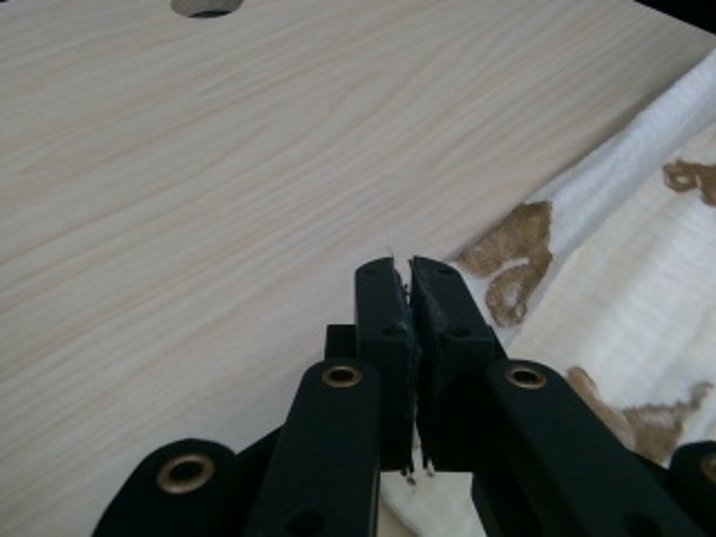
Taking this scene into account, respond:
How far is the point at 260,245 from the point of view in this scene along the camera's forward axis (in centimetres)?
21.3

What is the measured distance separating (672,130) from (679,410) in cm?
14.2

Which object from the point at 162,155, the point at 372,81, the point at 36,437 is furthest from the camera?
the point at 372,81

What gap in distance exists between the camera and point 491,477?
72mm

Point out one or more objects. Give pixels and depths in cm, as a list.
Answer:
- cloth (658, 303): 20.0 cm

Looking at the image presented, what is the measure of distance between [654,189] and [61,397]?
0.28m

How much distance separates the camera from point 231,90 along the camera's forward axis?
28.0 cm

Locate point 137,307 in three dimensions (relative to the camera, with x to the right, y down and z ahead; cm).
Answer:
(-8.7, 1.5, 19.2)

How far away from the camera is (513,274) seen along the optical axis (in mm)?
202

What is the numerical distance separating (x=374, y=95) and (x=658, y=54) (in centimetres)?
19.6

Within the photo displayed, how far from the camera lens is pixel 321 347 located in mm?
184

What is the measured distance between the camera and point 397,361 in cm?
8.0

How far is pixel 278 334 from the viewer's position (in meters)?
0.19

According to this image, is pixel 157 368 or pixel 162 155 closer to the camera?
pixel 157 368

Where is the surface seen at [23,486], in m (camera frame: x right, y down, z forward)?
(-0.106, 0.069, 0.152)

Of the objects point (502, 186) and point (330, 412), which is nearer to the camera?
point (330, 412)

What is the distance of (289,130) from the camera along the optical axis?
0.26m

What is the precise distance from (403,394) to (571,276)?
0.15 m
